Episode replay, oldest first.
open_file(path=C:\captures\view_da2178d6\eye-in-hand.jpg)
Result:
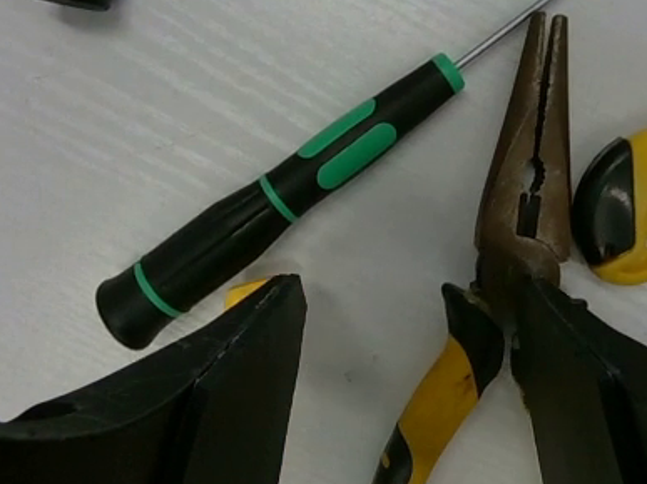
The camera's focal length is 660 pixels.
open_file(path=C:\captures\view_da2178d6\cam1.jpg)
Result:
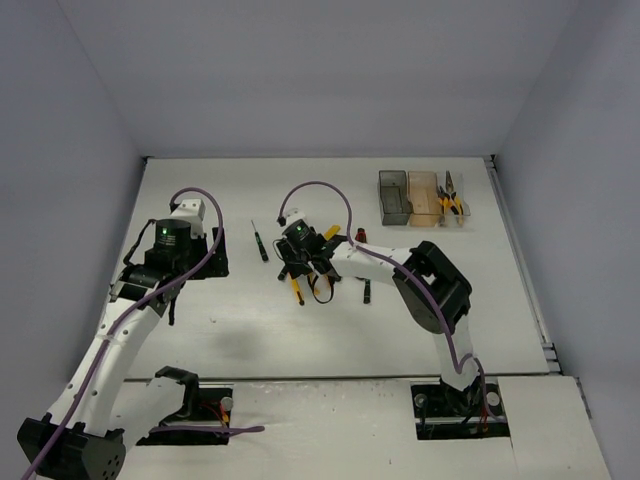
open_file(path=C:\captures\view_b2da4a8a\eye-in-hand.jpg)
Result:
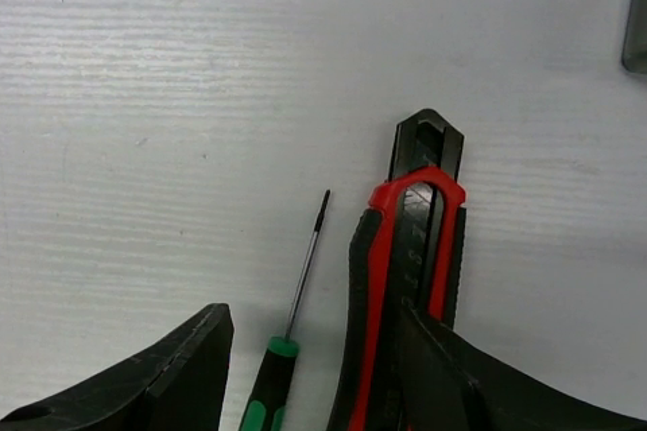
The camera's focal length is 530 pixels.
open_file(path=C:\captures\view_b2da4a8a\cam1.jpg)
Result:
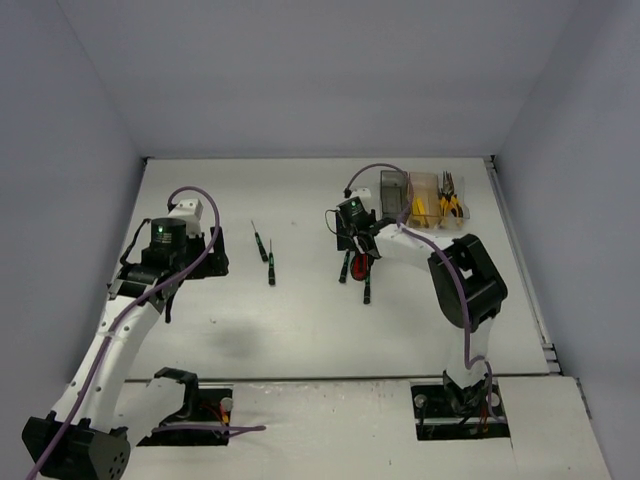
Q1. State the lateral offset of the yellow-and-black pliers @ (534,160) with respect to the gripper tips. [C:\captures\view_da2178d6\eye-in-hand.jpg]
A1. Right 1.1 in.

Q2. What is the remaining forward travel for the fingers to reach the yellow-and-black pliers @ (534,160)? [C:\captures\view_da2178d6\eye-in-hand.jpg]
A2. Roughly 1.0 in.

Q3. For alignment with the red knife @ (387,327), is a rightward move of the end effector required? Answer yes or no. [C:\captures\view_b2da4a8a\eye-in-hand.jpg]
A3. Yes.

